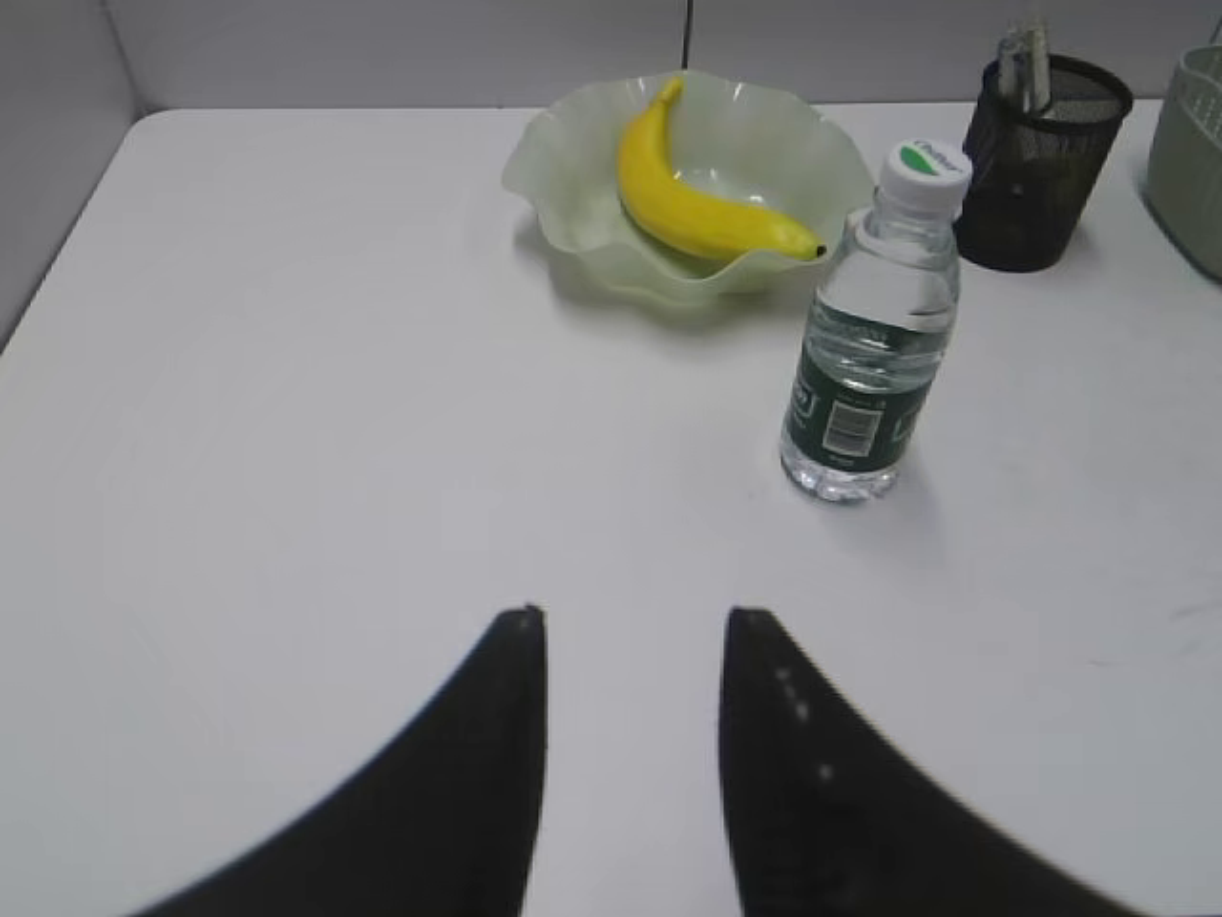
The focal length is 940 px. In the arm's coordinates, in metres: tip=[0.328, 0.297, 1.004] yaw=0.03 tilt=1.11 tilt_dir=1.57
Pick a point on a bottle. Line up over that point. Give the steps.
Bottle: at (881, 319)
Spot straight below the gripper: below the picture
Gap right in the picture ≈ 0.107 m
Gap up in the picture ≈ 0.221 m
Picture right, in the arm's axes = (cos(yaw), sin(yaw)) = (cos(0.03), sin(0.03)) = (1.000, 0.030)
Picture up, in the arm's axes = (-sin(yaw), cos(yaw)) = (-0.030, 1.000)
Move = gap right * picture right + gap up * picture up = 0.107 * (1.000, 0.030) + 0.221 * (-0.030, 1.000) = (0.100, 0.224) m
Goal = tip + move = (0.328, 0.297) + (0.100, 0.224) = (0.428, 0.521) m
Distance to move = sqrt(0.100^2 + 0.224^2) = 0.245 m
Lined up before moving (within 0.02 m)? 0.245 >= 0.02, so no
